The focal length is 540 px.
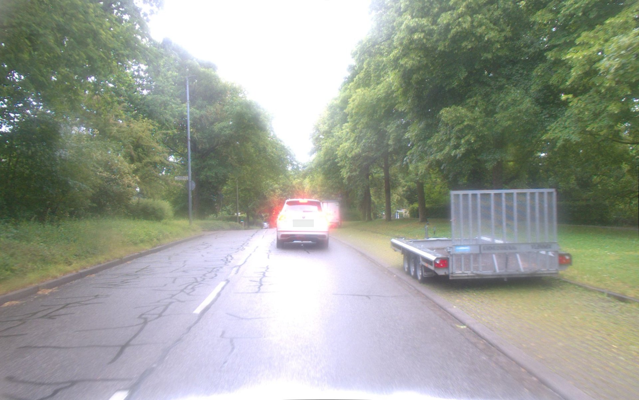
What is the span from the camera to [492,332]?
20.5 feet

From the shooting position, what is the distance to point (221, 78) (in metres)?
44.5

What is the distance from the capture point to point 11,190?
16092 mm

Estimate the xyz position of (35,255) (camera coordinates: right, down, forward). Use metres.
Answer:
(-6.36, 1.23, 11.80)

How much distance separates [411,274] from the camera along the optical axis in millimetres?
11127

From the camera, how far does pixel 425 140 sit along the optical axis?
21.6 m

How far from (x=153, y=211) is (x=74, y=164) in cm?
1164

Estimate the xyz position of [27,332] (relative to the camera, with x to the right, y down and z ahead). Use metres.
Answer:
(-3.73, 1.62, 6.75)

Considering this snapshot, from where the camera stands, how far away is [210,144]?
4715 centimetres

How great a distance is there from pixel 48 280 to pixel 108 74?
6.65 metres

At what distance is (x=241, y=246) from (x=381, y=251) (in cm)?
566

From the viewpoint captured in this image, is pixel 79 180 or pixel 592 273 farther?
pixel 79 180

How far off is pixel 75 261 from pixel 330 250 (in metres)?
7.78

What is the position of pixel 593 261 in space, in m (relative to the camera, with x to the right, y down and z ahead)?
(5.38, 1.24, 10.76)

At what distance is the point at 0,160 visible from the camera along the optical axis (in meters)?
16.9

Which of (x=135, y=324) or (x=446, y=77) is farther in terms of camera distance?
(x=446, y=77)

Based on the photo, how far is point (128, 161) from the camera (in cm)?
2620

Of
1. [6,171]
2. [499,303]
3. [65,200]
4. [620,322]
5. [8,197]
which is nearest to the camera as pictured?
[620,322]

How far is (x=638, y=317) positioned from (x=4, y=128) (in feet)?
57.5

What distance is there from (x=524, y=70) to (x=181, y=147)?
39.2 m

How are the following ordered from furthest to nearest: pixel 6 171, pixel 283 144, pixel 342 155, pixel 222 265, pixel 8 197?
pixel 283 144, pixel 342 155, pixel 8 197, pixel 6 171, pixel 222 265

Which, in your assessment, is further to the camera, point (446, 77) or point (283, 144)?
point (283, 144)

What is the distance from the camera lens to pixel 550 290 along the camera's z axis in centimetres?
886
